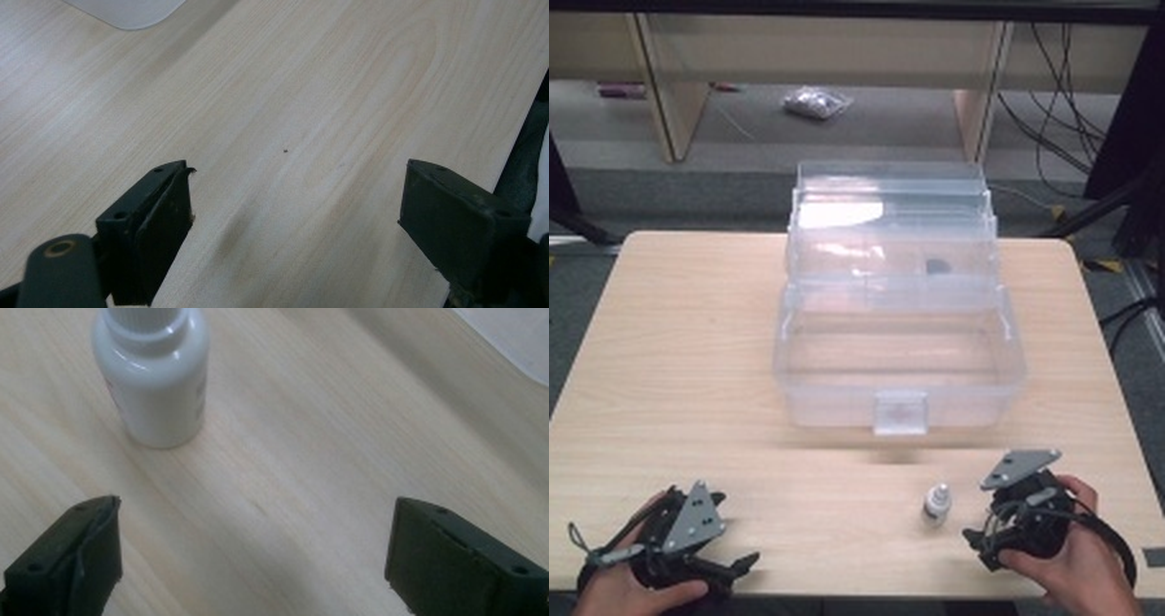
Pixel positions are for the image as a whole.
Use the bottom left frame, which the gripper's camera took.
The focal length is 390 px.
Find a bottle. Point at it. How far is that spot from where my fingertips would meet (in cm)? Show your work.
Where the fingertips would meet: at (248, 514), depth ≈ 11.2 cm
Bottle: at (153, 366), depth ≈ 9.4 cm
Ahead = object depth - fingertip depth = 9.4 - 11.2 = -1.8 cm
Right of the fingertips ≈ -2.4 cm
Down from the fingertips ≈ -3.7 cm
Total distance = √(ahead² + right² + down²) = √((-1.8)² + (-2.4)² + (-3.7)²) = 4.8 cm
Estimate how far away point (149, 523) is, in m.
0.139
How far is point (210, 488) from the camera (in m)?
0.143
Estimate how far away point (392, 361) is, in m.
0.158
